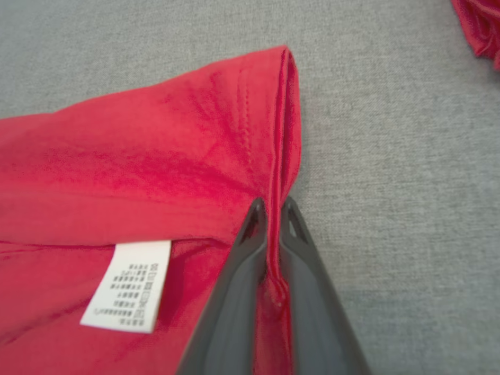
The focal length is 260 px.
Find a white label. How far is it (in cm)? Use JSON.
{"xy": [123, 305], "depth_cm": 8.6}
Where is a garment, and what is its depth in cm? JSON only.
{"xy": [142, 166], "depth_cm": 11.6}
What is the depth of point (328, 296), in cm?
6.2
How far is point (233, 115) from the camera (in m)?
0.107
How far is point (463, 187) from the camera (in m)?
0.101
